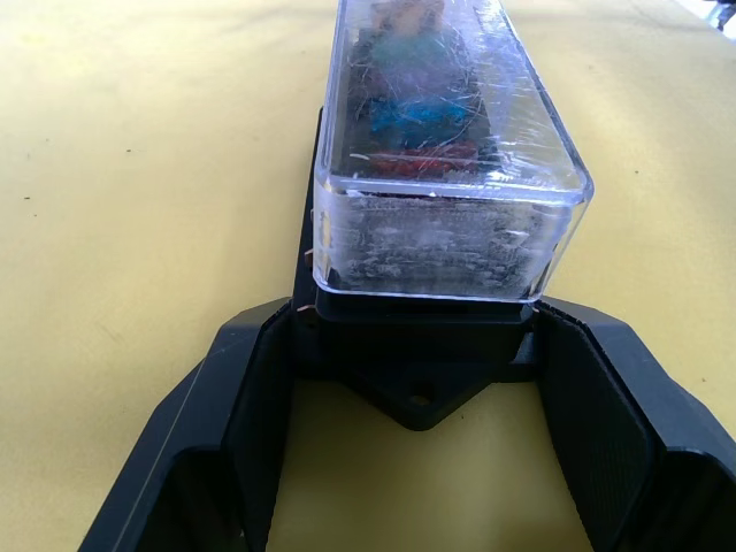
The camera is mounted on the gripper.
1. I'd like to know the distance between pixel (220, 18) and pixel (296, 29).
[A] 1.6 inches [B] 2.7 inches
[A] 1.6 inches
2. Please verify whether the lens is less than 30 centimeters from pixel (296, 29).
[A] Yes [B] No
[A] Yes
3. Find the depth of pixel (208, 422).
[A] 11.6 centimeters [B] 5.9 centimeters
[B] 5.9 centimeters
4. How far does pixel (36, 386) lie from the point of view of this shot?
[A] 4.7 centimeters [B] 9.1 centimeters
[B] 9.1 centimeters
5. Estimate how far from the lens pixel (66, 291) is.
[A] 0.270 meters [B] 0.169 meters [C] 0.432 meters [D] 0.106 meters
[D] 0.106 meters
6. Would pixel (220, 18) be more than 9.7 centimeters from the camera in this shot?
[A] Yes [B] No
[A] Yes
